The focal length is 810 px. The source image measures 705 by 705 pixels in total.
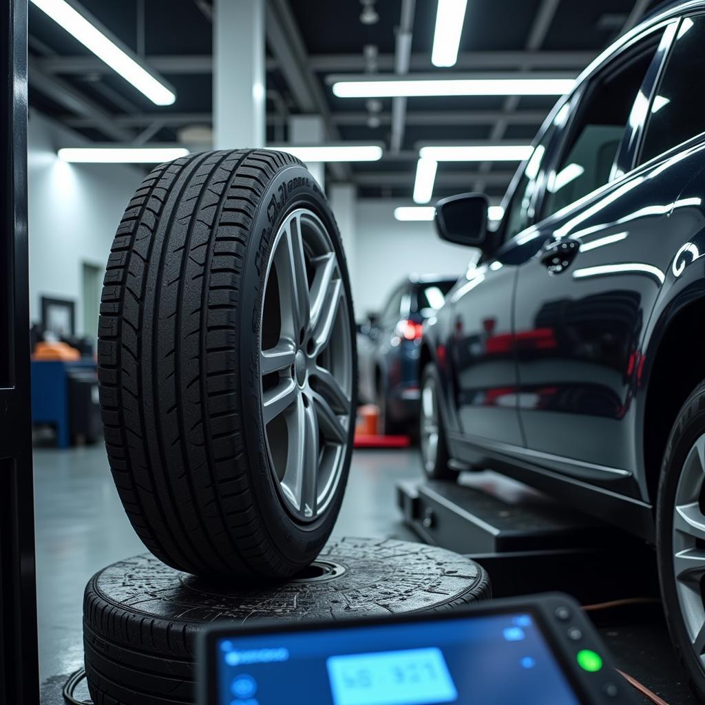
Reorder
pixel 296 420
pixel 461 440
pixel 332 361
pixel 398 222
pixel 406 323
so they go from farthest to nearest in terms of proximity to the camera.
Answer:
pixel 398 222, pixel 406 323, pixel 461 440, pixel 332 361, pixel 296 420

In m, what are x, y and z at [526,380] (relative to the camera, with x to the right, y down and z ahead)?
(0.52, 0.08, 2.41)

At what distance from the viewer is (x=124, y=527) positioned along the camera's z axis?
3.78 meters

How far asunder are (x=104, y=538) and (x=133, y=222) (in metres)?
2.36

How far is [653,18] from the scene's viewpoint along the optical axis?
1972 mm

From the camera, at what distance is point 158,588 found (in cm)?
160

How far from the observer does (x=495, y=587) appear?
215 centimetres

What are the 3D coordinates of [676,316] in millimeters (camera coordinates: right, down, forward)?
(604, -67, 1518)

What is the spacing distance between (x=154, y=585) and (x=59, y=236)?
13581 mm

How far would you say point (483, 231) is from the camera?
3084 millimetres

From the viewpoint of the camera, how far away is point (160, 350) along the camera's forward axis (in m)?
1.42

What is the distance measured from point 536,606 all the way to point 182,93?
44.8 ft

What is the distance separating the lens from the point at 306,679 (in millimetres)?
692

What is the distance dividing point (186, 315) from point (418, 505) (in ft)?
7.15

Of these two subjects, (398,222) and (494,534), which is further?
(398,222)

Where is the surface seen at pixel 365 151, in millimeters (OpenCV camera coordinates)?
(161, -2549, 10305)

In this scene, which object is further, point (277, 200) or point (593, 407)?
point (593, 407)

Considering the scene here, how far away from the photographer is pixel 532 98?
13352 millimetres

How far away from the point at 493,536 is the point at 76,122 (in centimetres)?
1434

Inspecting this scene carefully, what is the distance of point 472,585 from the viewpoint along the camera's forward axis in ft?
5.30

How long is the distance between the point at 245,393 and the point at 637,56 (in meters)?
1.47

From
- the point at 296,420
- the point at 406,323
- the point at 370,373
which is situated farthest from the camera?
the point at 370,373

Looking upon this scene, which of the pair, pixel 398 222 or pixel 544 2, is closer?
pixel 544 2
